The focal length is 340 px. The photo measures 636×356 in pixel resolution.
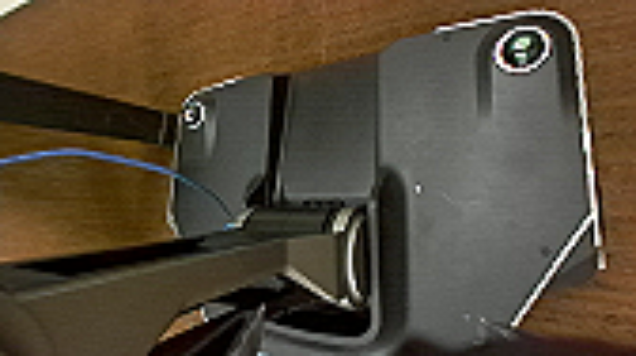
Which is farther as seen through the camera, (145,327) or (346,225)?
(346,225)

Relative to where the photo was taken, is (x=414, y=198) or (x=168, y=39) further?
(x=168, y=39)

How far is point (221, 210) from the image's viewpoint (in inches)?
23.27

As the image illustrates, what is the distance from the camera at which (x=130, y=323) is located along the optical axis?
0.608ft

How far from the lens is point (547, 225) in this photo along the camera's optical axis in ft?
1.218

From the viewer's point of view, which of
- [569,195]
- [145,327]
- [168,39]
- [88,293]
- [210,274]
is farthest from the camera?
[168,39]

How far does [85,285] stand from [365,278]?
29.6 cm

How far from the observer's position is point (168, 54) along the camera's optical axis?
1045 mm

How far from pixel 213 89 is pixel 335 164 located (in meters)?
0.291

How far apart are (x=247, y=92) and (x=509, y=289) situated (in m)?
0.492

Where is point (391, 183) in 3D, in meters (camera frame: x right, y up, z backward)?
(0.098, -0.008, -0.450)

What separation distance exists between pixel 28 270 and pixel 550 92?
1.630 ft

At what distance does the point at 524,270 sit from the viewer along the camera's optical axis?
0.374 m

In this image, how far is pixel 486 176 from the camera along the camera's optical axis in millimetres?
405

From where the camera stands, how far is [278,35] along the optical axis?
86.5 cm

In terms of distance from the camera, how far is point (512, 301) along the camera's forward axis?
374 mm

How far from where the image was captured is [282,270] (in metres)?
0.314

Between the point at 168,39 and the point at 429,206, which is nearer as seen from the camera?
the point at 429,206

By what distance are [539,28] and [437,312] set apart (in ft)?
1.142

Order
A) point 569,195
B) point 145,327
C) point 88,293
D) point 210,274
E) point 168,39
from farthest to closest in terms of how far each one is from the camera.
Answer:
point 168,39 > point 569,195 > point 210,274 > point 145,327 > point 88,293

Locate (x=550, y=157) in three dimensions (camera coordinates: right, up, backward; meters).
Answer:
(0.258, 0.023, -0.378)

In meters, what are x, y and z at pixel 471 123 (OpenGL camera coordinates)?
(0.189, 0.067, -0.420)

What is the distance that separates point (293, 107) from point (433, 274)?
0.358 meters
